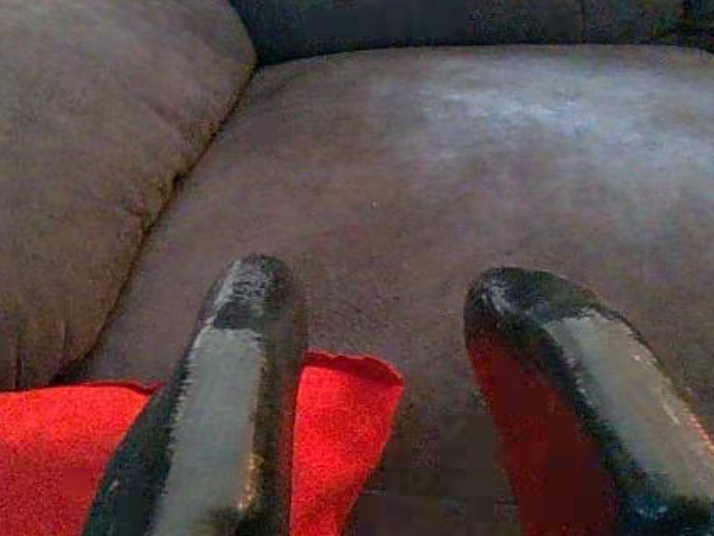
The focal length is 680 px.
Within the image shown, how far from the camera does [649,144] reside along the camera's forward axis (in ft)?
1.549

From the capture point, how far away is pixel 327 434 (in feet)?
0.895

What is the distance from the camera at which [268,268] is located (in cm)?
9.1

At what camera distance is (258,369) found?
0.066m

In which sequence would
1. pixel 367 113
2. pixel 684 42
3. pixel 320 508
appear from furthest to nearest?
pixel 684 42 → pixel 367 113 → pixel 320 508

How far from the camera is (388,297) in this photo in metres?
0.373

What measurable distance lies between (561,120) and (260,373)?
476mm

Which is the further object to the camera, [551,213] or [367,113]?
[367,113]

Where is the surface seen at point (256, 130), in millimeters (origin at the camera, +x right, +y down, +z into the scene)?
(-81, -109, 535)

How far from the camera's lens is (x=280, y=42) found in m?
0.707

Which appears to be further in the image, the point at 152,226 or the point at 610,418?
the point at 152,226

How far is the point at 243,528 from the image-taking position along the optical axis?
5.5 centimetres

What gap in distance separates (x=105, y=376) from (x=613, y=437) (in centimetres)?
32.6

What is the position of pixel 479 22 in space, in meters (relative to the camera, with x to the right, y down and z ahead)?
(0.121, -0.248, 0.699)

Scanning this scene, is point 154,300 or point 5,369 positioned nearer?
point 5,369

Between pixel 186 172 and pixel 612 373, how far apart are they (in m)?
0.453

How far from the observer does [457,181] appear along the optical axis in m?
0.441

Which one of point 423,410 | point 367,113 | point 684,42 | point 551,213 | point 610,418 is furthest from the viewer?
point 684,42

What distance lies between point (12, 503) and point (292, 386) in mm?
234

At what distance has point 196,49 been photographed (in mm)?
572

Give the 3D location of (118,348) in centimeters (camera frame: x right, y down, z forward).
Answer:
(-13.0, 4.3, 36.0)

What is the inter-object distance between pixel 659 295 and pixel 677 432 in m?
0.336

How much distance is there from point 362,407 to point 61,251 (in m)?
0.174
